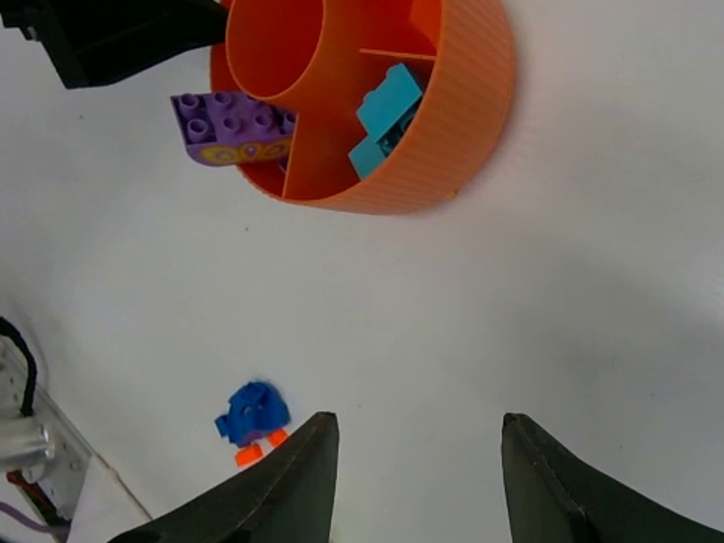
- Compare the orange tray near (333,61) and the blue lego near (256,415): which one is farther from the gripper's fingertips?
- the blue lego
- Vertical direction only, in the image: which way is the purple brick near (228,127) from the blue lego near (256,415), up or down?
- up
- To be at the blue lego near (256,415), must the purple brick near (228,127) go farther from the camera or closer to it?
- farther
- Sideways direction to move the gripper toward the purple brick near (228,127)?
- left
